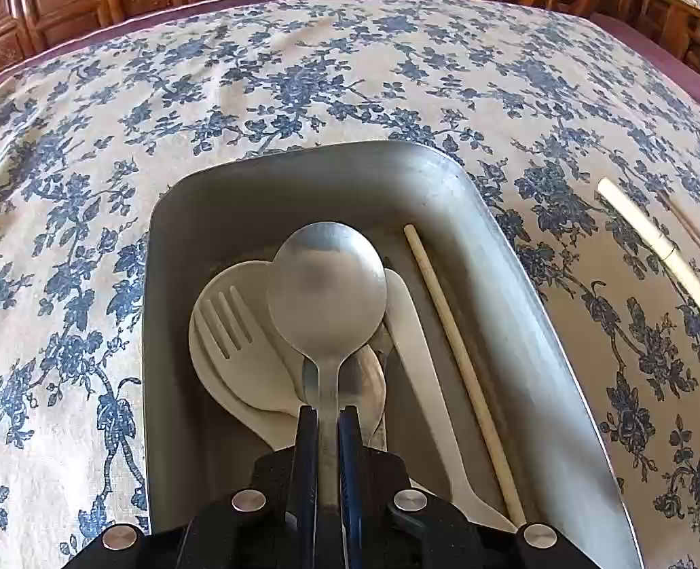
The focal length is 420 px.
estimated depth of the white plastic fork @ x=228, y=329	14.6 cm
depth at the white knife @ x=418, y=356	14.5 cm
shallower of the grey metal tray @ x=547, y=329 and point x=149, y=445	point x=149, y=445
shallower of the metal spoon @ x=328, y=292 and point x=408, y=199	the metal spoon @ x=328, y=292
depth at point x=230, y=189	16.3 cm
